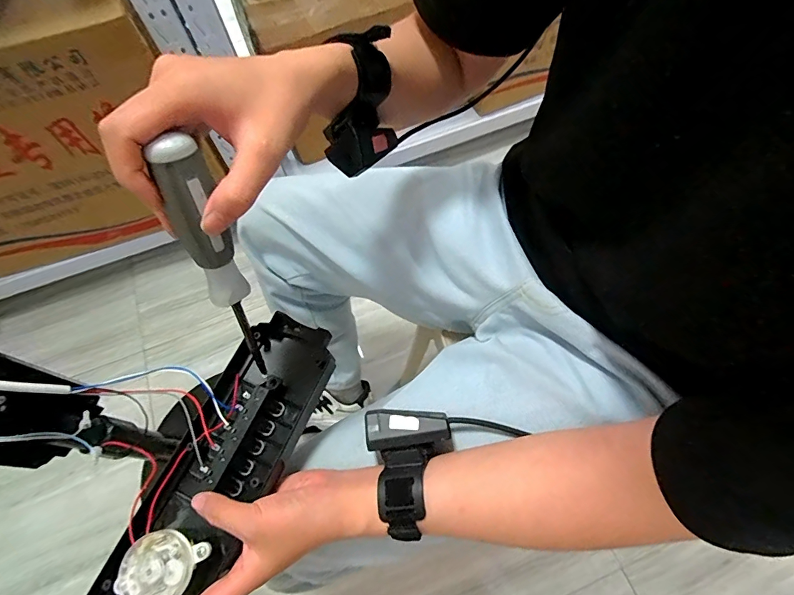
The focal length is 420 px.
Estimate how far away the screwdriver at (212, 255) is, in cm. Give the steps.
Edges: (168, 132), (263, 374)
Real span across the view ~ 17.6 cm
Span in pixels = sqrt((263 - 168)**2 + (374 - 132)**2) = 260 px
Distance from the camera = focal length * real span / span in pixels = 420 * 17.6 / 260 = 28.4 cm
